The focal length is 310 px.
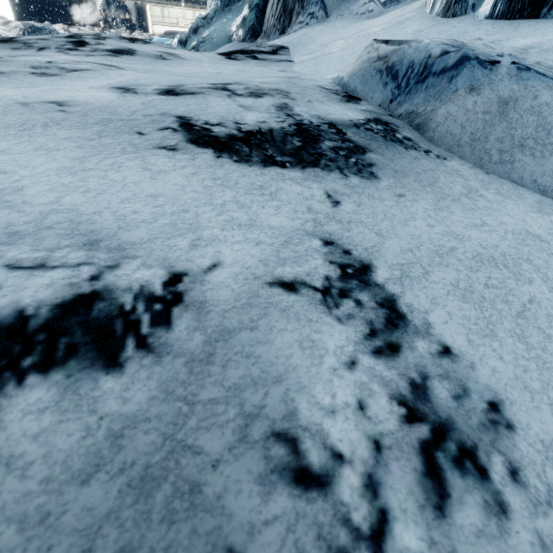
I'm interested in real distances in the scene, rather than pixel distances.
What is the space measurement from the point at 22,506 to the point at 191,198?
1046mm

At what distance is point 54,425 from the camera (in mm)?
566

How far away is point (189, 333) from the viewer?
0.75m

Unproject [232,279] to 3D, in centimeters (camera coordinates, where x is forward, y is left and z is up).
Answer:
(91, 13, -1)

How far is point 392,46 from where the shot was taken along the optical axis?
3369mm

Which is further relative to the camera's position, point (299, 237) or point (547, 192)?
point (547, 192)

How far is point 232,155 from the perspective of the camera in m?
1.62

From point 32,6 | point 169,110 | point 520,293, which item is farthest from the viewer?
point 32,6

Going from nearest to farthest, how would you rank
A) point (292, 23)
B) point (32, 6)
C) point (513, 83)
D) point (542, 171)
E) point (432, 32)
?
point (542, 171) < point (513, 83) < point (432, 32) < point (292, 23) < point (32, 6)

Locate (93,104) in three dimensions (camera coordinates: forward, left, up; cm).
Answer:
(221, 129, 121)

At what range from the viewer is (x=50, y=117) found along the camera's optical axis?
1.90 meters

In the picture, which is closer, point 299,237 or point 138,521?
point 138,521

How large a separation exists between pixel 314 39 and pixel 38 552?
9.68m

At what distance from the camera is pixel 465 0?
210 inches

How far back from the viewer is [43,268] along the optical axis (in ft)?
2.67

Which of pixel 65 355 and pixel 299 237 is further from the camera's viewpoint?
pixel 299 237

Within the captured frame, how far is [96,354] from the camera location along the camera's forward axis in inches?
26.5

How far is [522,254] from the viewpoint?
4.71 feet

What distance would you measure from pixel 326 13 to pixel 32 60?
839 centimetres

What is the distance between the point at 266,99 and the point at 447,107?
158 centimetres

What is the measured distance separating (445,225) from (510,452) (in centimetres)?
112

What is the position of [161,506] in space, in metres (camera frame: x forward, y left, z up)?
(0.50, 0.19, -0.38)

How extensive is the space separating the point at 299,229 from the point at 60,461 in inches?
38.4
